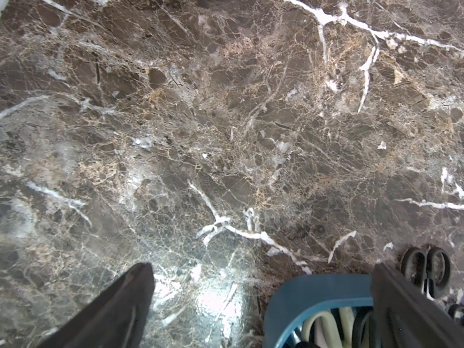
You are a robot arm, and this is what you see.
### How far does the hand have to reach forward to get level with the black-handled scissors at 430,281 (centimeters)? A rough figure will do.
10 cm

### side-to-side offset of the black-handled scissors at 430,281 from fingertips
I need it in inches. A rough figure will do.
right by 7 in

